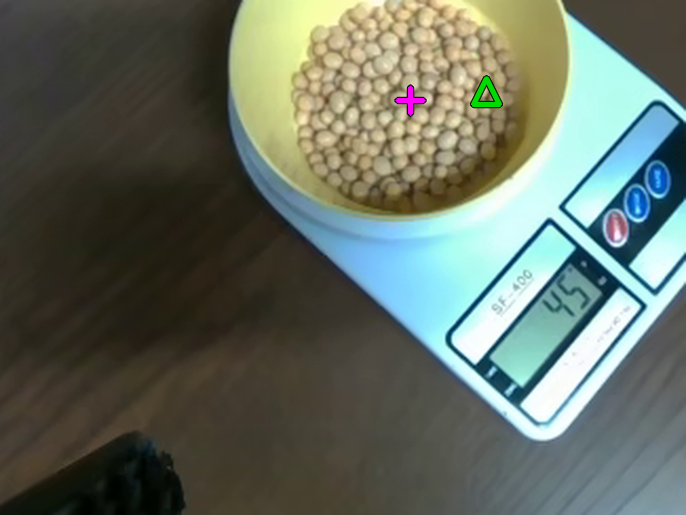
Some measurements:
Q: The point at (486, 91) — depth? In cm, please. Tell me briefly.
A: In camera coordinates, the point at (486, 91) has a depth of 26.9 cm.
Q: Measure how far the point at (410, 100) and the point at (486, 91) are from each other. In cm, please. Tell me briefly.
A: As the crow flies, the point at (410, 100) to the point at (486, 91) is 3.1 cm.
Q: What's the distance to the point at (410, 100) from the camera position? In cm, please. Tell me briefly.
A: Relative to the camera, the point at (410, 100) sits at a depth of 27.2 cm.
